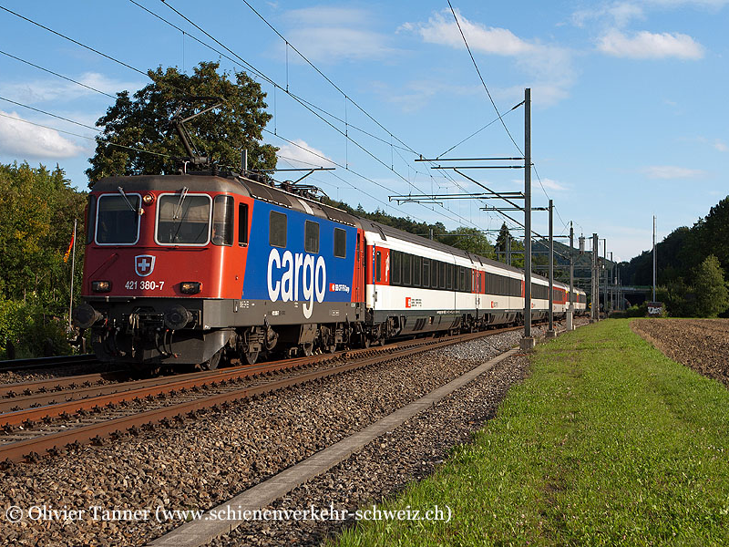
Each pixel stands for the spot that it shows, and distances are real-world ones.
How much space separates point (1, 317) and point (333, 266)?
944 centimetres

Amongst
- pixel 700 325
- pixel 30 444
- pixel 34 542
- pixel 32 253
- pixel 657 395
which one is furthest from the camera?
pixel 700 325

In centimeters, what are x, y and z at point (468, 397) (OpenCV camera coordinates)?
(179, 213, 1273)

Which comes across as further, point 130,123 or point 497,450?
point 130,123

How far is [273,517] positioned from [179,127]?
11.3 metres

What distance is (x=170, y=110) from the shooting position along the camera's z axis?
3328 centimetres

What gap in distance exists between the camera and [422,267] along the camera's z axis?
85.3 feet

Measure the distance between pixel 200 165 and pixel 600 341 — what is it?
58.9ft

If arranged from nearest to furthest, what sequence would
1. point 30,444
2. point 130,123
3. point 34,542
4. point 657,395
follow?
point 34,542, point 30,444, point 657,395, point 130,123

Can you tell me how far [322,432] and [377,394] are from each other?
344 cm

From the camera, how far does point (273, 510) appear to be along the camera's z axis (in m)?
5.86

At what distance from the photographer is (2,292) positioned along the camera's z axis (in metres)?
42.6

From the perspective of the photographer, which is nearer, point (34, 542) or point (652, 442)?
point (34, 542)

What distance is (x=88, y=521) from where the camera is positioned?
555cm

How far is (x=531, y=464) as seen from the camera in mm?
7147

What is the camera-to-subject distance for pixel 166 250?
42.0 feet

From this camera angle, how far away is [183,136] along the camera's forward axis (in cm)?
1520

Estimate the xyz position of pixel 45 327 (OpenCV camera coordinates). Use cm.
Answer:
(-879, 149, 2064)

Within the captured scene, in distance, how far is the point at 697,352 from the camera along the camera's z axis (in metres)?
25.3

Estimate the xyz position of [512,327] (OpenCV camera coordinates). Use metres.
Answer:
(9.08, 3.33, 45.60)

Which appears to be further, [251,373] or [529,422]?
[251,373]

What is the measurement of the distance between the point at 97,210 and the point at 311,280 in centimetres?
486

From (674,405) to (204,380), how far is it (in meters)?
7.57
